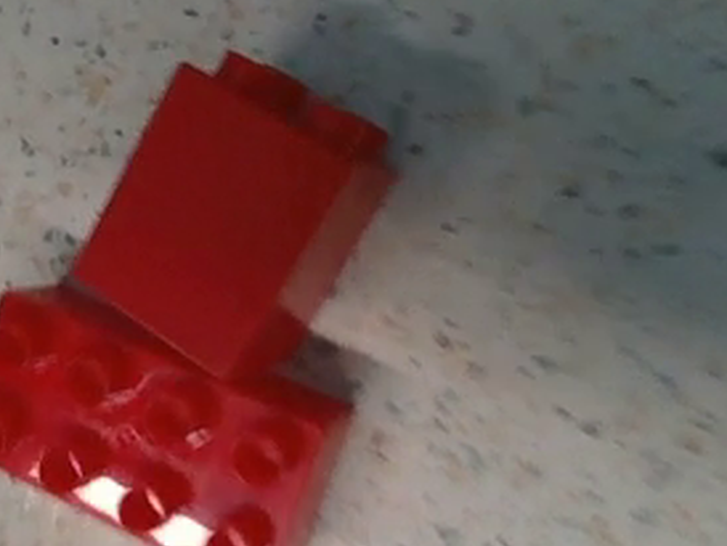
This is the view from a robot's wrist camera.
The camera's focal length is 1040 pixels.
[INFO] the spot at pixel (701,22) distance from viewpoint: 0.166m
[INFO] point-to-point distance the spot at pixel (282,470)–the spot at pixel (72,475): 0.037m
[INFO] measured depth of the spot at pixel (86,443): 0.171m
